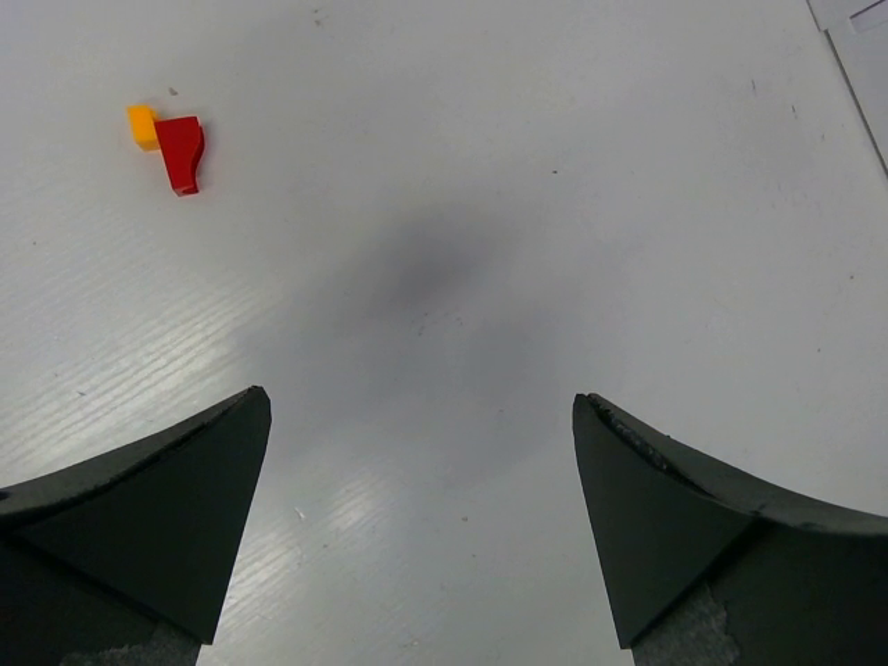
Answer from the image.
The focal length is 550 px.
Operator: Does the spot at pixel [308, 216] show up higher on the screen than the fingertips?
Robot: Yes.
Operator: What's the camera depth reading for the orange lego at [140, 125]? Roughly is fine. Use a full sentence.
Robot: The scene depth at the orange lego at [140, 125] is 245 mm.
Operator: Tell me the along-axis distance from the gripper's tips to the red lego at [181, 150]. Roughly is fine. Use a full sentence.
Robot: The gripper's remaining advance to be level with the red lego at [181, 150] is 144 mm.
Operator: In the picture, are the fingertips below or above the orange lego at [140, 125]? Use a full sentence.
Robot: The fingertips appear below the orange lego at [140, 125] in the picture.
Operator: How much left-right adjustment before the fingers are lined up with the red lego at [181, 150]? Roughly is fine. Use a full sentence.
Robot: The left-right offset of the red lego at [181, 150] with respect to the end effector is 118 mm left.
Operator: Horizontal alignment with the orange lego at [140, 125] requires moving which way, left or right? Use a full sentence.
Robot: Horizontally, the orange lego at [140, 125] is offset from the gripper to the left.
